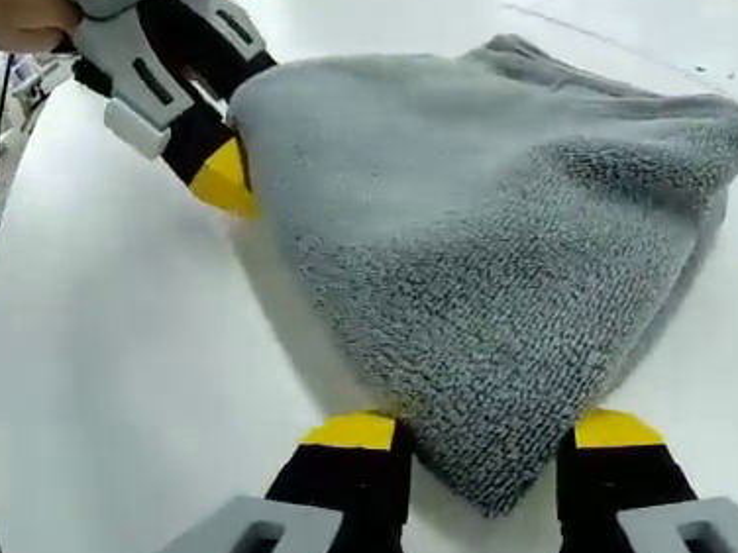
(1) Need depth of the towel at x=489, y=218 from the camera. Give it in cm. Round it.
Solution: Measured from the camera, the towel at x=489, y=218 is 11 cm away.
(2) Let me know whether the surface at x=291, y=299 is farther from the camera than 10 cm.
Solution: yes
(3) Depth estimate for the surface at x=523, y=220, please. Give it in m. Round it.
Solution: The estimated depth of the surface at x=523, y=220 from the camera is 0.11 m.
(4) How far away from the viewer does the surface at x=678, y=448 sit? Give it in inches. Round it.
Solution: From the viewpoint of this photo, the surface at x=678, y=448 is 4 in away.
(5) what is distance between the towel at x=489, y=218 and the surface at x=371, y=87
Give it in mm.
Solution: The distance of the towel at x=489, y=218 from the surface at x=371, y=87 is about 98 mm.
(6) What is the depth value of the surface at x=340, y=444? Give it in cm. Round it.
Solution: The depth of the surface at x=340, y=444 is 9 cm.
